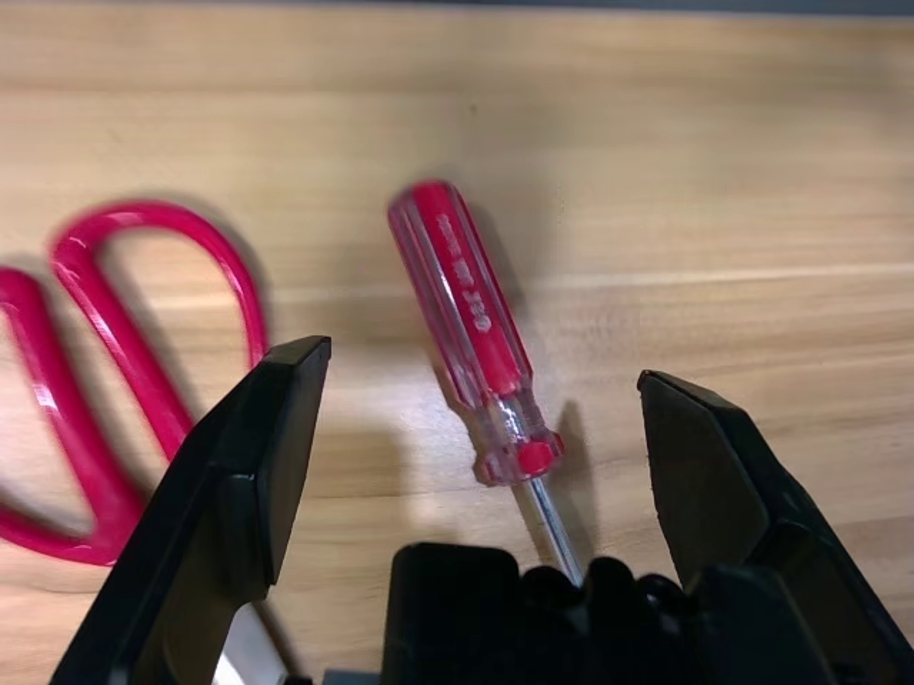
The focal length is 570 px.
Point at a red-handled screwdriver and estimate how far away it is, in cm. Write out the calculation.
Position in the image: (466, 291)
Edges: (457, 397), (532, 368)
Size in pixels = sqrt((532 - 457)^2 + (397 - 368)^2) = 80 px
Real size ≈ 2.2 cm
Depth = focal length * real size / size in pixels = 570 * 2.2 / 80 = 15.7 cm
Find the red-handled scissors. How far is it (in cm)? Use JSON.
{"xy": [122, 334], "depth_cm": 15.3}
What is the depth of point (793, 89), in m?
0.185
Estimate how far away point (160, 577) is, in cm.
6.3
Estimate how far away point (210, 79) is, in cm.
18.0
